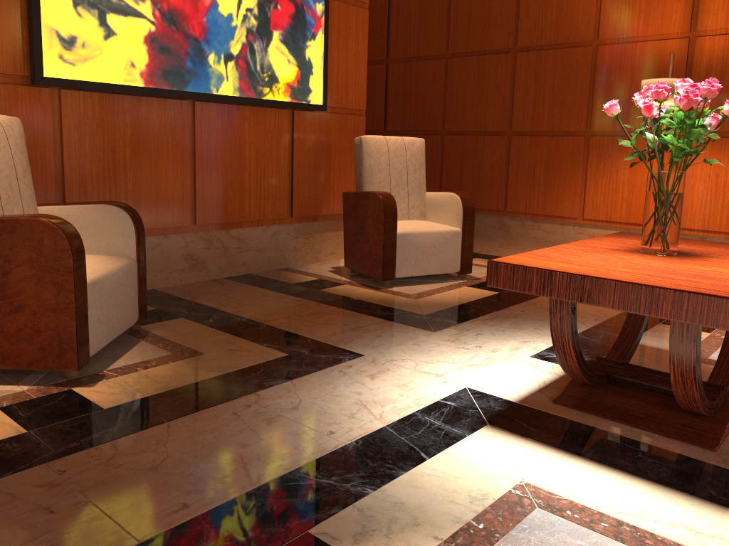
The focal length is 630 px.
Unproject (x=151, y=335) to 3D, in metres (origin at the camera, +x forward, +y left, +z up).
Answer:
(2.87, 0.97, -0.40)

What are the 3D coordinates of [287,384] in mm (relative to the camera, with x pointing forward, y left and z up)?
(2318, 281, -505)

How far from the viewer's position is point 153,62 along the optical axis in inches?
138

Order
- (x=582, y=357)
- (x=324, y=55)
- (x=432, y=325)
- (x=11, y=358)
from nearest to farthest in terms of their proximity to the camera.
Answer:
(x=582, y=357), (x=11, y=358), (x=432, y=325), (x=324, y=55)

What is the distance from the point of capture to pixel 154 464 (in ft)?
5.62

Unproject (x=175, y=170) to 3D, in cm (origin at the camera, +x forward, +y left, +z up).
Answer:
(376, 113, 46)

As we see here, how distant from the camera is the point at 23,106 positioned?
3.09 meters

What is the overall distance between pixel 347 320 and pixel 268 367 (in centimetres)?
78

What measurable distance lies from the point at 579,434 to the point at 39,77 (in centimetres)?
287

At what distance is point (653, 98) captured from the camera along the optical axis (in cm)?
213

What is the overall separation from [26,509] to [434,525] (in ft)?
3.16

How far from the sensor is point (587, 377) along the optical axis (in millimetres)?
2142

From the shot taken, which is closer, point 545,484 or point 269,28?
point 545,484

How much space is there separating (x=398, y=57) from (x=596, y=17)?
2.24 meters

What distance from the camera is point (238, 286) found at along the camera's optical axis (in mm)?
3908

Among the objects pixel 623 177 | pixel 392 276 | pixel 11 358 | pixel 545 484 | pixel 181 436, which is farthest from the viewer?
pixel 623 177

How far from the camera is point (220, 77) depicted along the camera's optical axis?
3.84 meters

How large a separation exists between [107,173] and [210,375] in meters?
1.61

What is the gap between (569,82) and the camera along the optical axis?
5833 millimetres

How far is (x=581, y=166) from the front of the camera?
5829mm

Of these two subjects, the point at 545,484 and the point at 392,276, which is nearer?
the point at 545,484

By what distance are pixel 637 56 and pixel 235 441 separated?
500 centimetres

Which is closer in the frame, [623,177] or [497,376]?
[497,376]
